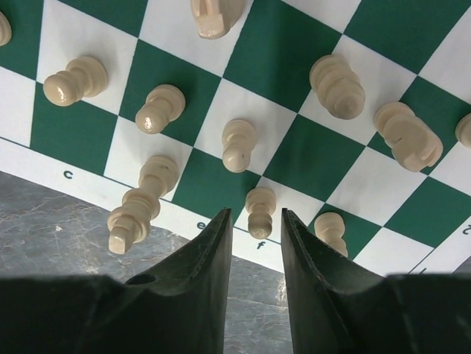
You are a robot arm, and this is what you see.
[INFO] the board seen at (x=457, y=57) sideways correction: Right by 3.3 inches.
